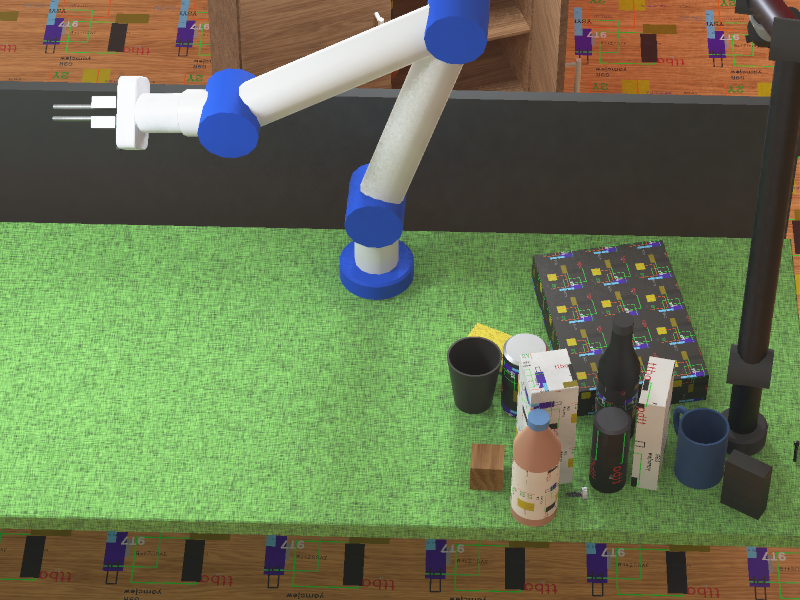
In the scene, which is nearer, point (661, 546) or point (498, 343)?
point (498, 343)

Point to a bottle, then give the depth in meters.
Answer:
(535,472), 3.669 meters

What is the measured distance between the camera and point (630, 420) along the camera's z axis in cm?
371.7

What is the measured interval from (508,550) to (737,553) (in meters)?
0.405

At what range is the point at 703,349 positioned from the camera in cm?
399.3

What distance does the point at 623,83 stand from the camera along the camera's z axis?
557.9 cm

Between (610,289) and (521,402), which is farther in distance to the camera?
(610,289)

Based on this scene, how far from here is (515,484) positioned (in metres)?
3.712

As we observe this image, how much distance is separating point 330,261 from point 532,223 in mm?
374

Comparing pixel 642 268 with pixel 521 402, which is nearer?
pixel 521 402

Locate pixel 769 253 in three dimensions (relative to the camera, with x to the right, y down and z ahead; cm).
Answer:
(50.5, -6.4, 362.5)

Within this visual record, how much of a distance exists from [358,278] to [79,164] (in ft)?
1.709

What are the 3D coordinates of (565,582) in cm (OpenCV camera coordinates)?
(29.0, 49.5, 465.3)

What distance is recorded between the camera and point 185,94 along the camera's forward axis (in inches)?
150.13

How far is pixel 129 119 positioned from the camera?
12.600ft

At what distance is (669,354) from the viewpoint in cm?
391.1

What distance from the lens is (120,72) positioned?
5604 mm

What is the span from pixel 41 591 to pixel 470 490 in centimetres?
113.6
